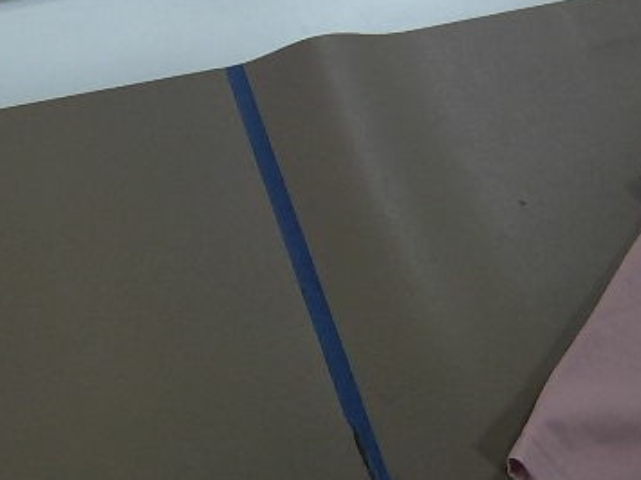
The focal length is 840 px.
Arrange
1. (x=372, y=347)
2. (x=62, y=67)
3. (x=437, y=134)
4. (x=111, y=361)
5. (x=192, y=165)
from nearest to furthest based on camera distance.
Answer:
(x=111, y=361) < (x=372, y=347) < (x=192, y=165) < (x=437, y=134) < (x=62, y=67)

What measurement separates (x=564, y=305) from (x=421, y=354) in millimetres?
78

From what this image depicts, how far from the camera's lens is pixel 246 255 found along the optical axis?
40.5cm

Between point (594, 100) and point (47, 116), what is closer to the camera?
point (47, 116)

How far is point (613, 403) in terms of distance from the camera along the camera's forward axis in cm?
40.3

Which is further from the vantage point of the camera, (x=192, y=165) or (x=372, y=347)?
(x=192, y=165)

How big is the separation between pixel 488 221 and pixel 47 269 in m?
0.220

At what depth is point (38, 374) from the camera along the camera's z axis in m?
0.364

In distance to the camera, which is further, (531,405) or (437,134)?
(437,134)

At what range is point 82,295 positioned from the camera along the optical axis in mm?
382

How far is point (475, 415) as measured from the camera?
390 millimetres

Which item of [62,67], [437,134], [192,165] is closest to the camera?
[192,165]

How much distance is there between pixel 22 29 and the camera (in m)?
0.563

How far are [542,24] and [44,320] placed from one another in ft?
1.063

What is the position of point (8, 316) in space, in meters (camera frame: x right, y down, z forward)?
(-0.142, 0.035, 0.372)

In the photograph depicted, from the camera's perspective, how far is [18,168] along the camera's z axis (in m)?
0.404

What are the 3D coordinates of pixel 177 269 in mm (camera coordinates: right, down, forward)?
(-68, 14, 396)

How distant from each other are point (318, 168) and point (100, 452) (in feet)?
0.578

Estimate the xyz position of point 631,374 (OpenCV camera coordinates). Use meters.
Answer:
(0.146, 0.064, 0.411)

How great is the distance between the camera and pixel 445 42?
48.1 centimetres

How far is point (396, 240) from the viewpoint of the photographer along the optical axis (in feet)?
1.384

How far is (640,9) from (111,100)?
0.314 metres
